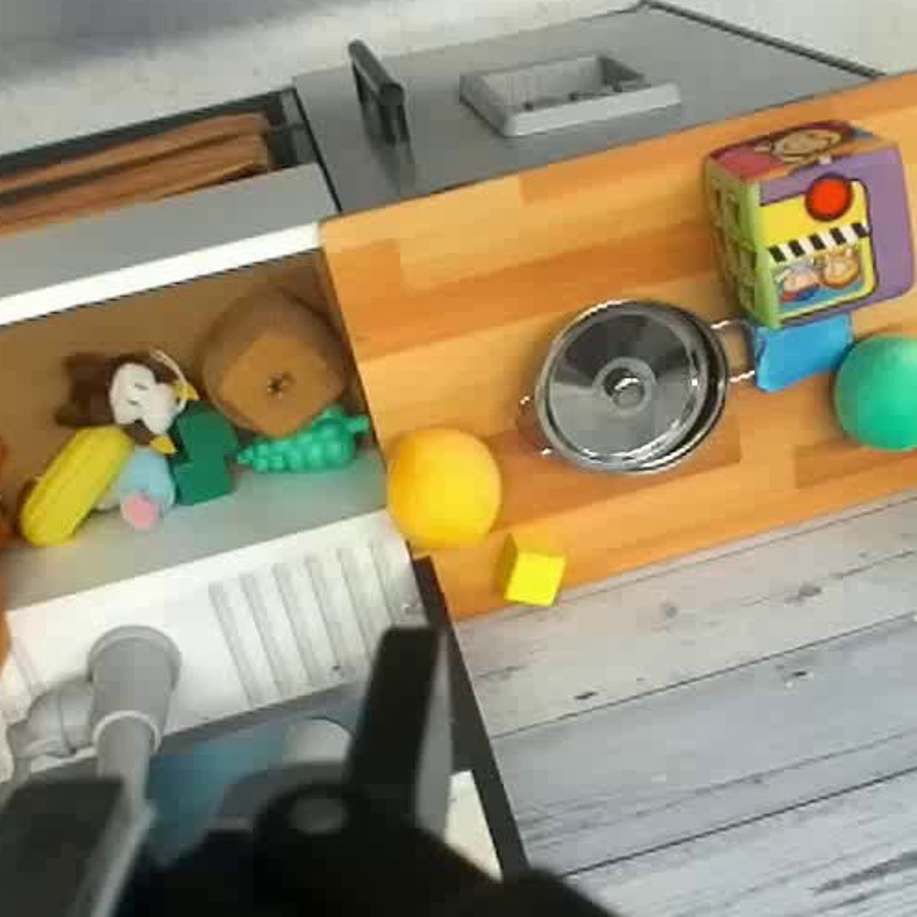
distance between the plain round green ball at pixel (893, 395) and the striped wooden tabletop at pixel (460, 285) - 9.5 in
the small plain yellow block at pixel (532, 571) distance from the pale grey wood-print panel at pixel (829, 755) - 8.2 in
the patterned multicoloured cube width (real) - 3.9 in
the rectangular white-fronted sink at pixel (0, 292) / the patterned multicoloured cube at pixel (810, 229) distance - 16.1 in
